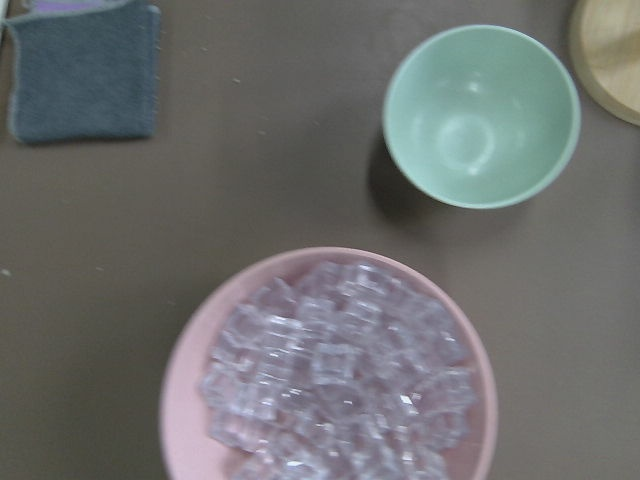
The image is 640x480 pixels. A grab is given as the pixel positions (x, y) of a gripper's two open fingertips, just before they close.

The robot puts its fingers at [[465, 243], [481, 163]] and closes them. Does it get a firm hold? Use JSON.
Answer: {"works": true}

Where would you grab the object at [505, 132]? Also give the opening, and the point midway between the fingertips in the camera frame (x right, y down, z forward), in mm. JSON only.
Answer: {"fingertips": [[389, 70], [453, 116]], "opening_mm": 62, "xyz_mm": [78, -113, 360]}

